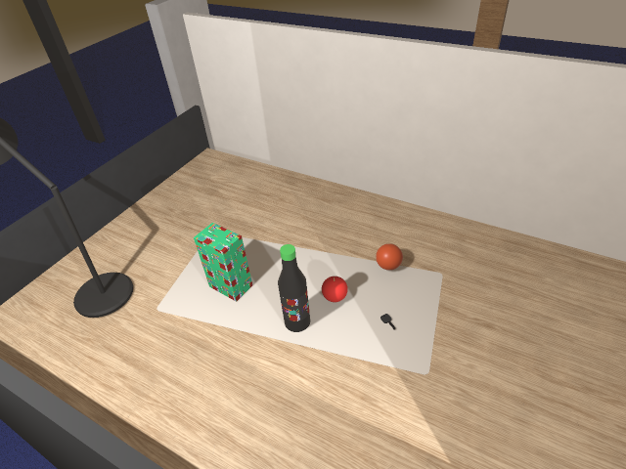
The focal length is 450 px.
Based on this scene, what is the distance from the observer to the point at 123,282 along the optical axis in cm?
112.4

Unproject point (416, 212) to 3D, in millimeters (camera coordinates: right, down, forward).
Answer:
(298, -64, 1287)

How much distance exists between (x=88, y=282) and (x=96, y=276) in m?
0.10

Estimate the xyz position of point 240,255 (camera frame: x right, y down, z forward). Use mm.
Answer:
(-167, 48, 1022)

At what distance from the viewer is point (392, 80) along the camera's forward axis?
1168mm

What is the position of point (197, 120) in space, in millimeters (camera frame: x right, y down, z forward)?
(-401, -394, 1539)

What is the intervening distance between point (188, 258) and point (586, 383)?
960 mm

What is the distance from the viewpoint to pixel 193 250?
1.22 metres

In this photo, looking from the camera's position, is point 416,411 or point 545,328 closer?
point 416,411

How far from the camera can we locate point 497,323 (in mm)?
987

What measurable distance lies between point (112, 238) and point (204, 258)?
40.9 cm

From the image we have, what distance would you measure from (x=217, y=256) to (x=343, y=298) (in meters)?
0.31

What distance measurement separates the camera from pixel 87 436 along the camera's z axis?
446mm

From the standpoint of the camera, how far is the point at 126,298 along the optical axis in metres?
1.09

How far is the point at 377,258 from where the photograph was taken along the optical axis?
110.4cm

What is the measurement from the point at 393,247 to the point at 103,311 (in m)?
0.71

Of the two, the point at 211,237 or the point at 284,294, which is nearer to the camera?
the point at 284,294

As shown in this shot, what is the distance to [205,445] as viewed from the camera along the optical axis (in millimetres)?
828

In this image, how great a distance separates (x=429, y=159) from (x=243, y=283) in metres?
0.63

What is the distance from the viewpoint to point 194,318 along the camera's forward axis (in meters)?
1.05
